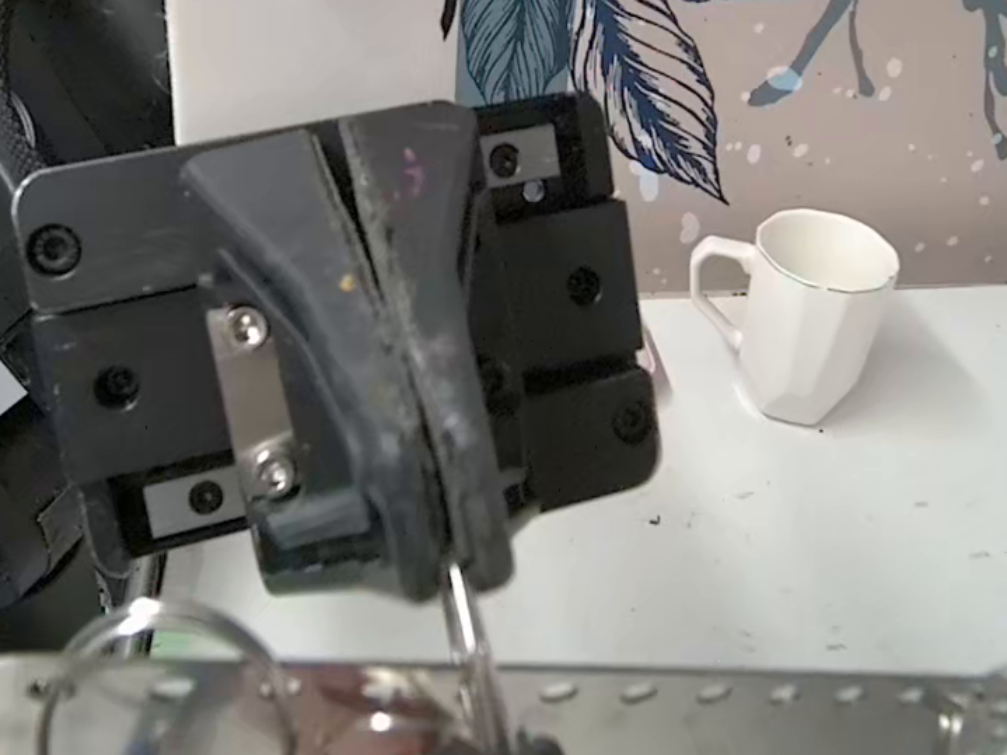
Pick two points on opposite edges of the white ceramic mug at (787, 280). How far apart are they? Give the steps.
Actual span ≈ 11.7 cm
Opposite edges: (746, 392), (814, 211)
Span in pixels = sqrt((814 - 746)^2 + (392 - 211)^2) = 193 px
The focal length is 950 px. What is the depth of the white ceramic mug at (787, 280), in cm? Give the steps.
Depth = focal length * actual span / span in pixels = 950 * 11.7 / 193 = 57.6 cm
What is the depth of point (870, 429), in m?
0.616
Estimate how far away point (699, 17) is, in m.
0.686
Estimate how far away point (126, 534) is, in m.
0.161
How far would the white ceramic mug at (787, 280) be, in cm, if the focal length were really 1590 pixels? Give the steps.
Depth = focal length * actual span / span in pixels = 1590 * 11.7 / 193 = 96.4 cm
